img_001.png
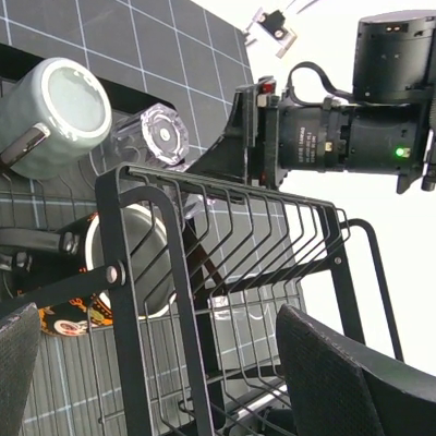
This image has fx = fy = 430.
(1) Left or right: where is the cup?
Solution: left
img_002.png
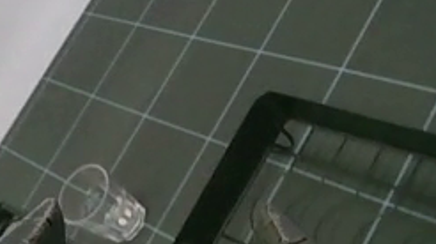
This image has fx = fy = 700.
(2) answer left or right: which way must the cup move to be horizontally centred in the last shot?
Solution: right
